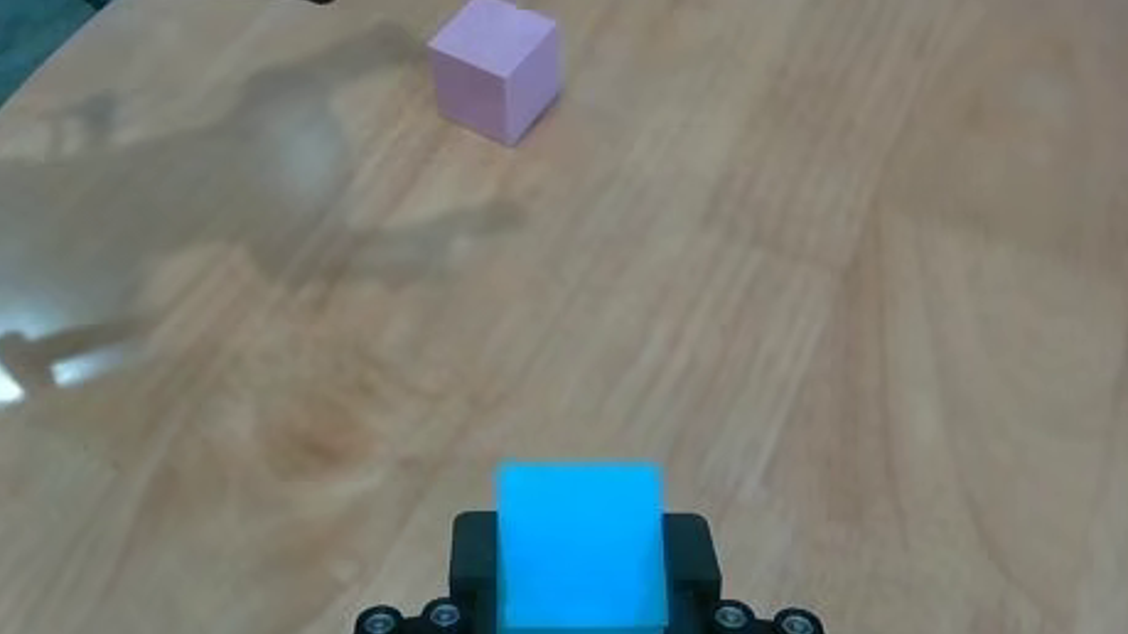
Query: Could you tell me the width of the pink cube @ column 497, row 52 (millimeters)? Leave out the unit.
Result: 44
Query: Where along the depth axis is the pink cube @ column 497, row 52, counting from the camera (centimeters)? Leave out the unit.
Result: 29.7
